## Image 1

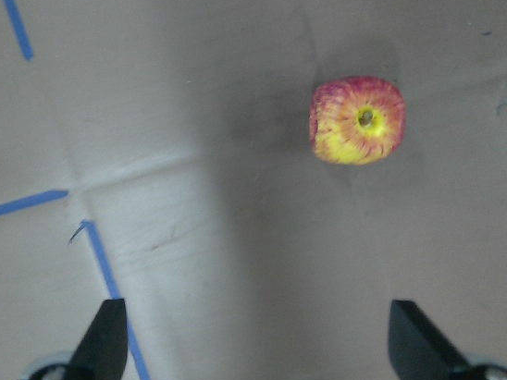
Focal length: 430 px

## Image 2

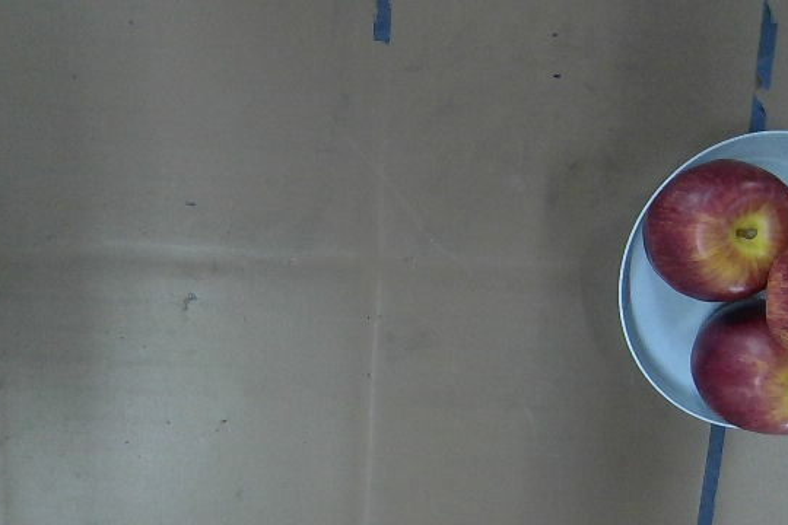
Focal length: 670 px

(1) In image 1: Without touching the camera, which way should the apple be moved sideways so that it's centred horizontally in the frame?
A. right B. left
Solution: B
